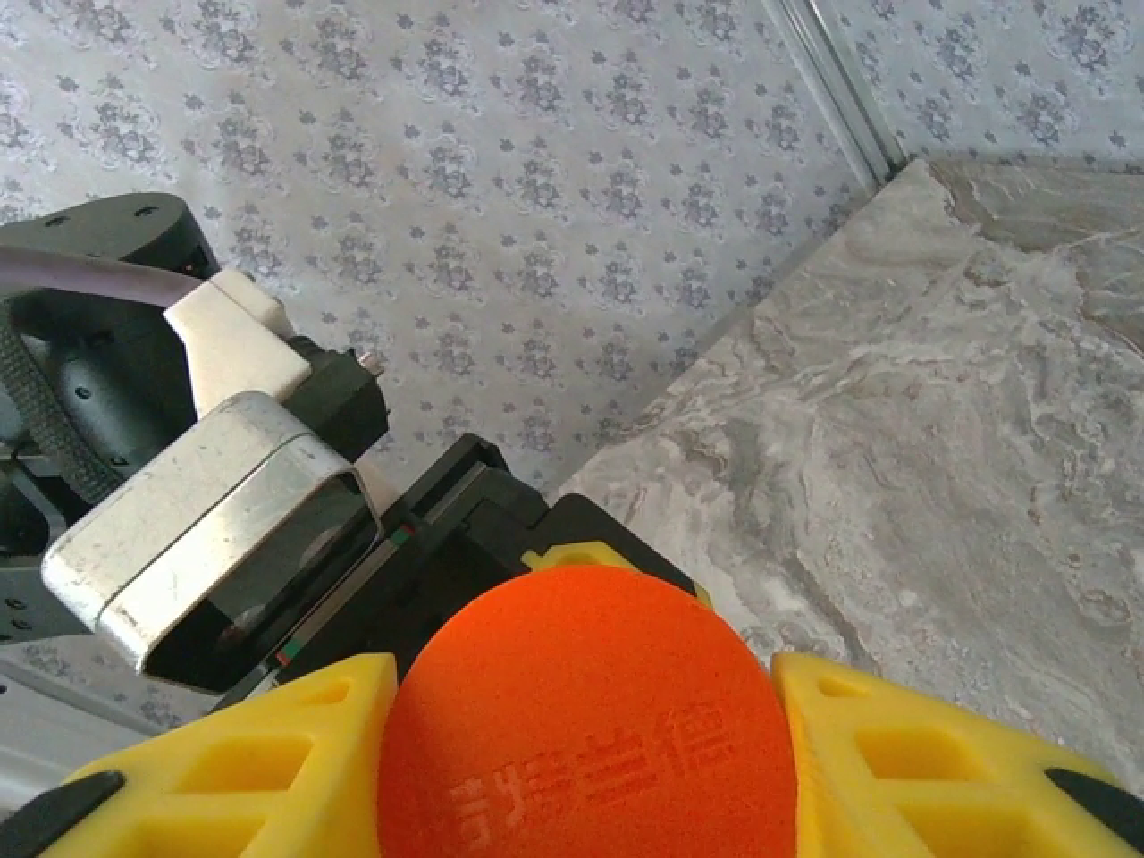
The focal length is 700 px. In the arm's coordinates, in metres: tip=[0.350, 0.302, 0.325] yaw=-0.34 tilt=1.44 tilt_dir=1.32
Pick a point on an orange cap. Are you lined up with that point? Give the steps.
Orange cap: at (585, 715)
Spot straight below the gripper: (582, 694)
Offset right in the image ≈ 0.006 m
Offset up in the image ≈ -0.011 m
Image right, in the arm's axes = (cos(yaw), sin(yaw)) = (cos(-0.34), sin(-0.34)) = (0.943, -0.333)
Image up, in the arm's axes = (-sin(yaw), cos(yaw)) = (0.333, 0.943)
Move = offset right · image right + offset up · image up = 0.006 · (0.943, -0.333) + (-0.011) · (0.333, 0.943) = (0.002, -0.012) m
New position = tip + move = (0.350, 0.302) + (0.002, -0.012) = (0.352, 0.290) m
Distance to move = √(0.002² + (-0.012)²) = 0.012 m
Lined up (within 0.02 m)? 0.012 < 0.02, so yes
